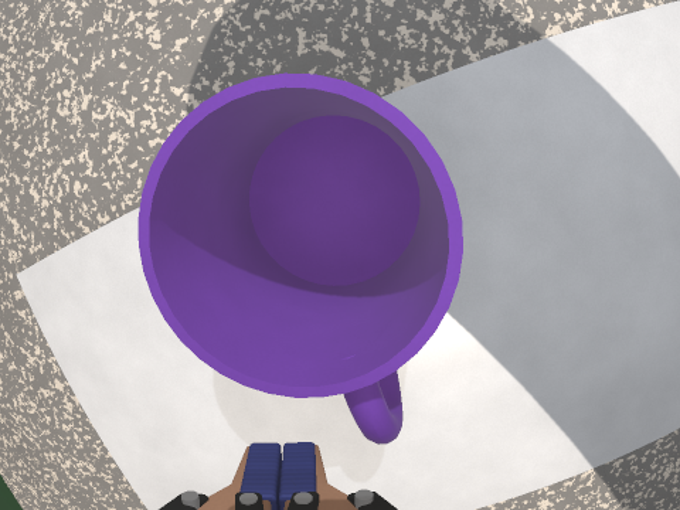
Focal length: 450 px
**Roughly how far is the point at (465, 121) from the point at (323, 13) in the actual scene, in metres? Reply in plain English.**
Looks like 0.069 m.

**Roughly how far is the point at (55, 211) from the mug at (303, 241) in the actual scene, in metres? Reply in plain English.**
Looks like 0.127 m.

**Roughly how far is the point at (318, 63) from the point at (390, 53) in the actual scene, in metres? Reply in plain English.**
Looks like 0.028 m.

